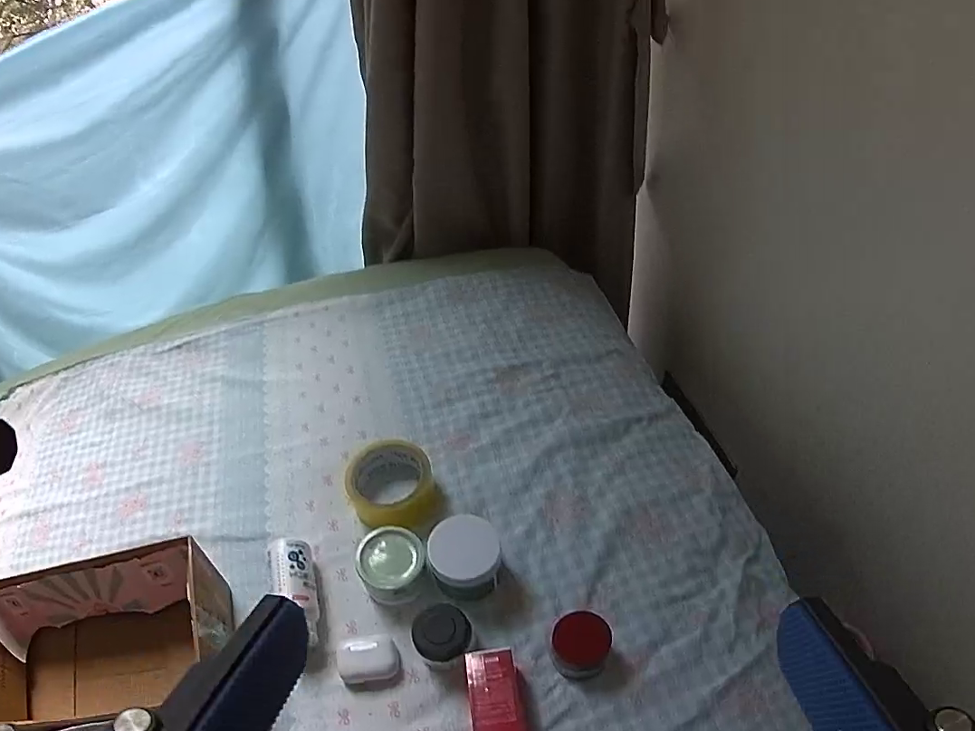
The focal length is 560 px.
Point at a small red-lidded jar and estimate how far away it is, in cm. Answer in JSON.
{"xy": [581, 640], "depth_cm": 46.5}
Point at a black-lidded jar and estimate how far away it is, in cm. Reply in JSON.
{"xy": [440, 628], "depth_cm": 46.4}
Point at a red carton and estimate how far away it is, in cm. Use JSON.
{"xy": [495, 694], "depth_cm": 43.0}
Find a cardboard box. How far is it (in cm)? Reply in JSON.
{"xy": [98, 637], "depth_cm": 45.0}
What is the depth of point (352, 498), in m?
0.561
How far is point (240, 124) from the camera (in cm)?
81.0
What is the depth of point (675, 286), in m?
0.911
